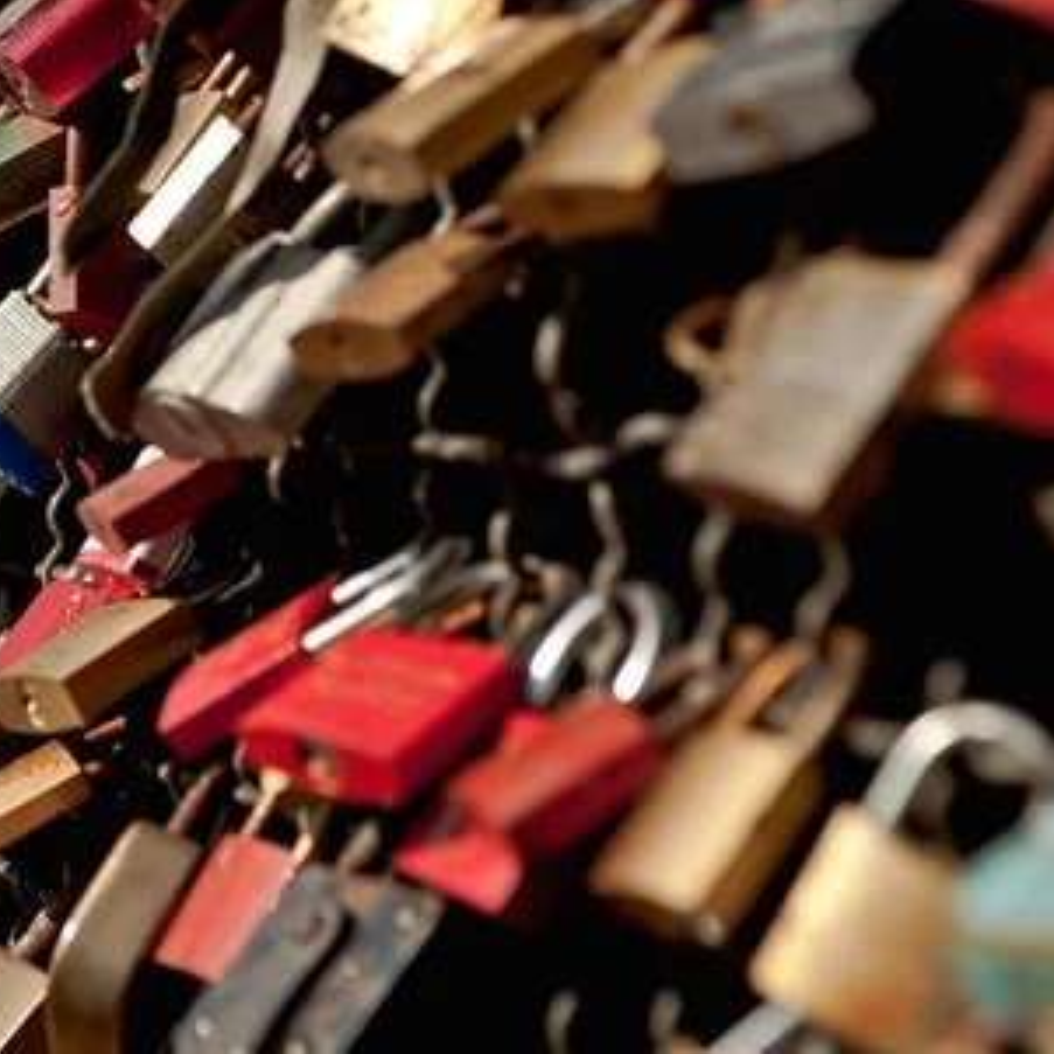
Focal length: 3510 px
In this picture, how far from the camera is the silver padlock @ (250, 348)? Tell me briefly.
The camera sees the silver padlock @ (250, 348) at a depth of 62.5 cm.
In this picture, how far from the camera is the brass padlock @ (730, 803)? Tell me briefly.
The camera sees the brass padlock @ (730, 803) at a depth of 52.1 cm.
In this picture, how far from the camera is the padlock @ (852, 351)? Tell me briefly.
The camera sees the padlock @ (852, 351) at a depth of 50.3 cm.
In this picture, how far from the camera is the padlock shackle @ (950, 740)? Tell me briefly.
The camera sees the padlock shackle @ (950, 740) at a depth of 50.6 cm.
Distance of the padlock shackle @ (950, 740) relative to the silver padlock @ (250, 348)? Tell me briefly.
The distance from the silver padlock @ (250, 348) to the padlock shackle @ (950, 740) is 16.6 cm.
